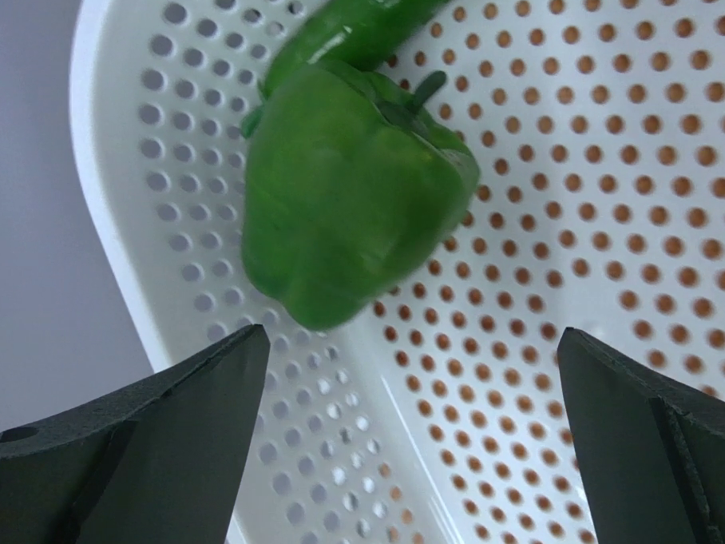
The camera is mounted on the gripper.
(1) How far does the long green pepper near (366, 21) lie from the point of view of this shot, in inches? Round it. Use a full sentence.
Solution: From where the picture was taken, the long green pepper near (366, 21) is about 7 in away.
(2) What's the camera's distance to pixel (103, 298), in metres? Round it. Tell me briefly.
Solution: The z-distance from the camera to pixel (103, 298) is 0.31 m.
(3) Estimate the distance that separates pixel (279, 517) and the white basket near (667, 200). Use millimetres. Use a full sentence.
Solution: The white basket near (667, 200) lies at a distance from pixel (279, 517) of about 170 mm.
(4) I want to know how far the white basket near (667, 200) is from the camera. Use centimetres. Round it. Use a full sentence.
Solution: The camera is separated from the white basket near (667, 200) by 17 cm.
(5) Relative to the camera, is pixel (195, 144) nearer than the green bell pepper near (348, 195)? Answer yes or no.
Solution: No.
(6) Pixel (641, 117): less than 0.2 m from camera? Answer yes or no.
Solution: Yes.
